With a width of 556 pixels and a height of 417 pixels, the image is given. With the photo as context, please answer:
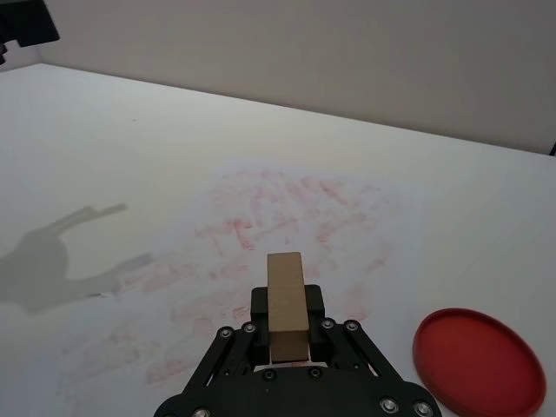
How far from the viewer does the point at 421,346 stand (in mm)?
203

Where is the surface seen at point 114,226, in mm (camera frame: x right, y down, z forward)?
(-141, 15, 295)

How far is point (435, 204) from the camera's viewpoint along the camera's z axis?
1.030 ft

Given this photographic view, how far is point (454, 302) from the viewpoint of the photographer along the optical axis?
0.232m

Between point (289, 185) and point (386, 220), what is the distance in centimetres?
10.0

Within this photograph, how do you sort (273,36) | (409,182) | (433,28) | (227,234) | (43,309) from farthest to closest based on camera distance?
(273,36)
(433,28)
(409,182)
(227,234)
(43,309)

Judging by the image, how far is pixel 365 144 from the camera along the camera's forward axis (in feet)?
1.324

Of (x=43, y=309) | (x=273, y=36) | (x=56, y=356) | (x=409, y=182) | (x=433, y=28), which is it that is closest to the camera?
(x=56, y=356)

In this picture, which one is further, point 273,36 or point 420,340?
point 273,36

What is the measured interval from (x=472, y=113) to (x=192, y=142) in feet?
1.086

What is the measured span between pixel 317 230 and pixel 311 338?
0.153m

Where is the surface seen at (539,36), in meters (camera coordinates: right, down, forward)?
(0.255, -0.167, 0.328)

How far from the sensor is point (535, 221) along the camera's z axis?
0.954 feet

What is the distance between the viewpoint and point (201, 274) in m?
0.253

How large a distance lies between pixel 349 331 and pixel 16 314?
8.59 inches

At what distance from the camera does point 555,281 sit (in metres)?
0.243

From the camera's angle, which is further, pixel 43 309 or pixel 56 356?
pixel 43 309

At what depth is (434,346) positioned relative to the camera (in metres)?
0.202

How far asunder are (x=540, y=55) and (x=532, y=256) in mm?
213

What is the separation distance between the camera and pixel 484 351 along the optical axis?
198 millimetres

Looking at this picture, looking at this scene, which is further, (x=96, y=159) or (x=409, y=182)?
(x=96, y=159)

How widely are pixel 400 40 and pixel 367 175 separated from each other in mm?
168

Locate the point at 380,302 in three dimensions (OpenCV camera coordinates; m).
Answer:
(0.071, 0.064, 0.234)
